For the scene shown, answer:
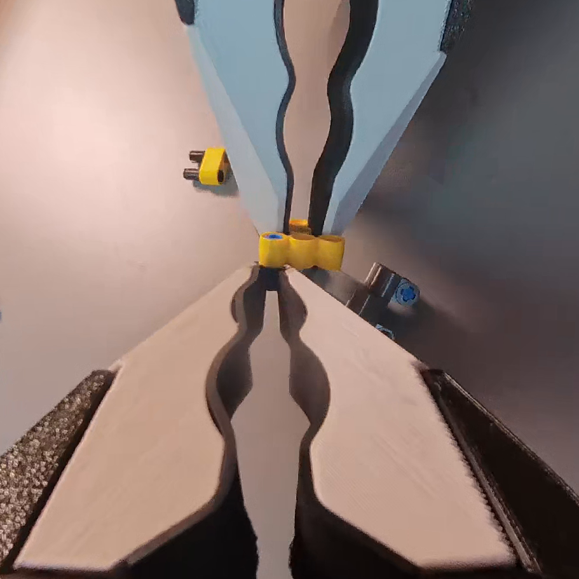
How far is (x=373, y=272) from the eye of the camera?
6.76 inches

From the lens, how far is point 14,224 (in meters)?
0.233

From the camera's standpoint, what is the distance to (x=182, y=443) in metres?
0.079

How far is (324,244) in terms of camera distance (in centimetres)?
14.3

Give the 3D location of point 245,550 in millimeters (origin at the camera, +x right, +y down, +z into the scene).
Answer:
(-14, 83, 155)

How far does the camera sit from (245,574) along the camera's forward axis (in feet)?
0.502

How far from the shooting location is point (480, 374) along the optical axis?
158mm

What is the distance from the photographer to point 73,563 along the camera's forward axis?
61 millimetres

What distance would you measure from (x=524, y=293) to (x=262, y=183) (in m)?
0.090

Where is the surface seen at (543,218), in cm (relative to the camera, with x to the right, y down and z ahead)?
(8.2, -2.2, 17.0)

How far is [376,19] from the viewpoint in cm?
12.8

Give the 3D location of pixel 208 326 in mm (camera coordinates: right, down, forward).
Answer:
(-17, 9, 108)

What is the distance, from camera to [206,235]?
20.3 cm
